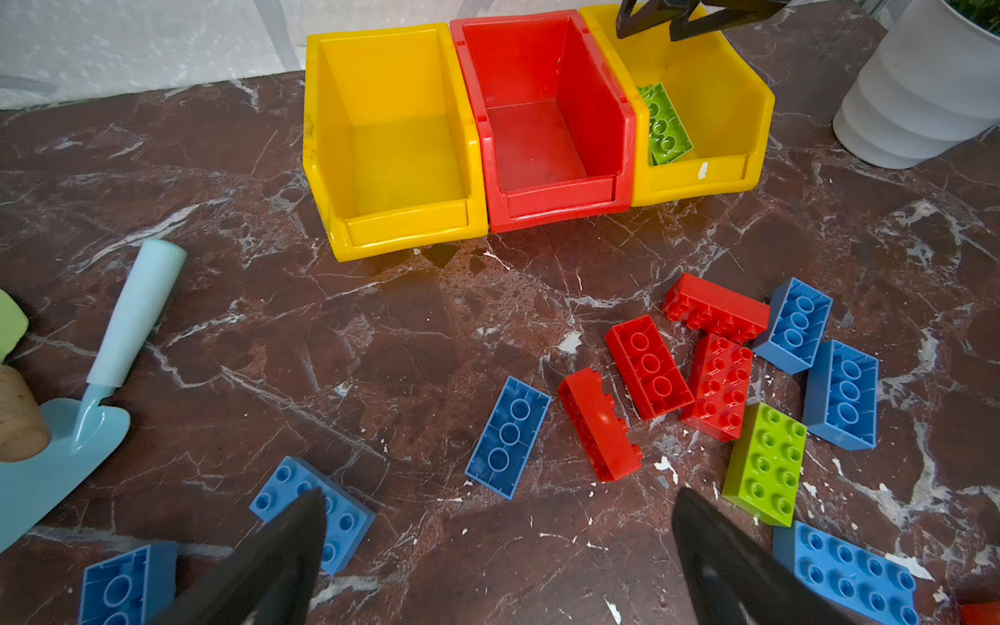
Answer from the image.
The width across the blue lego at 508,437 works out to 3.2 cm.
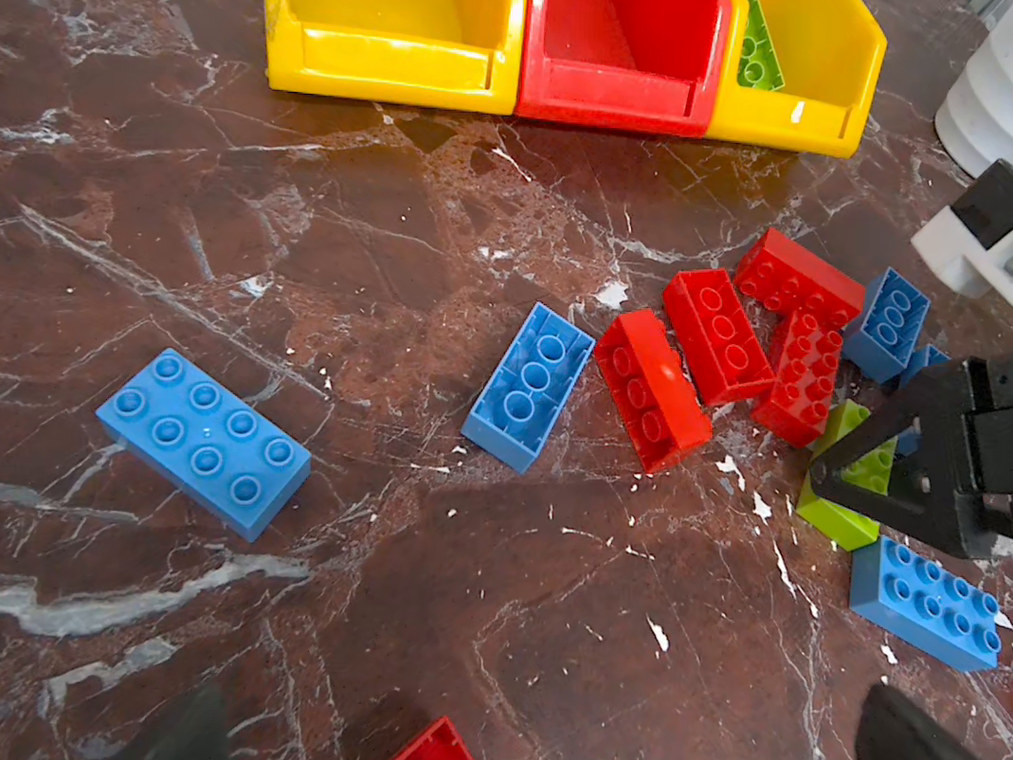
The width across the small blue studded plastic brick at 527,392 works out to 3.3 cm.
